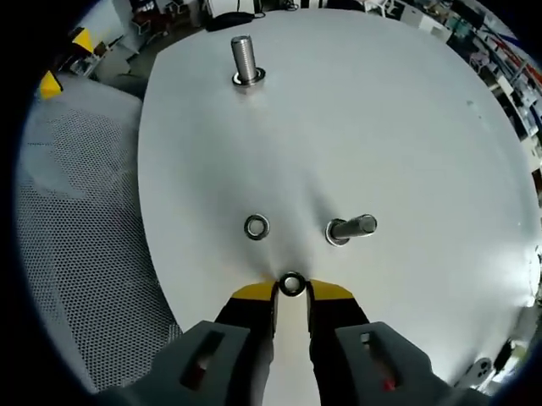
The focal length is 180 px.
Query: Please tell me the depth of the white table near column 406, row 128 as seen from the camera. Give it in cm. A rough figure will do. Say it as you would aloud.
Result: Fifteen centimetres
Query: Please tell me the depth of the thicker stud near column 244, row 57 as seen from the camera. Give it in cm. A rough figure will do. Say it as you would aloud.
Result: Twelve centimetres
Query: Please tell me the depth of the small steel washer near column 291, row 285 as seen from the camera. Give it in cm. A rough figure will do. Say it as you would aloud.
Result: Twelve centimetres
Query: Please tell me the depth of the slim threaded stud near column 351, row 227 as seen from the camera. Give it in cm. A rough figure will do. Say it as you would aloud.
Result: Eight centimetres
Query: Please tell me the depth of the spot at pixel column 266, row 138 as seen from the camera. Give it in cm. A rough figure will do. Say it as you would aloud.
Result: Fifteen centimetres
